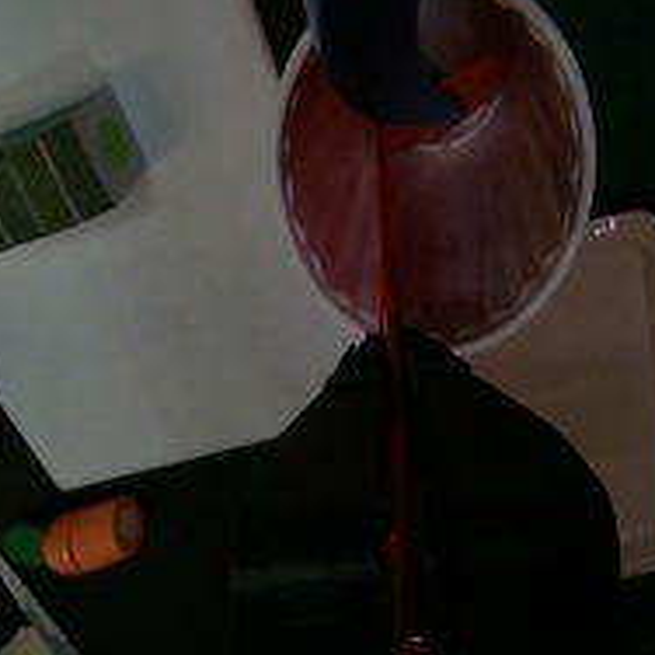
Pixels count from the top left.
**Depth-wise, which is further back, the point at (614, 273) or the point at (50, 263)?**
point at (50, 263)

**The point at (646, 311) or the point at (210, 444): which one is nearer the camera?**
point at (646, 311)

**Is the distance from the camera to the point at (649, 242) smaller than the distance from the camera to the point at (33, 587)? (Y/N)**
Y.

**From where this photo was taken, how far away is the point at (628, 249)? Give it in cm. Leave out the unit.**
28.2

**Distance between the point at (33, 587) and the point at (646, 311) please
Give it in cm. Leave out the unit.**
55.7

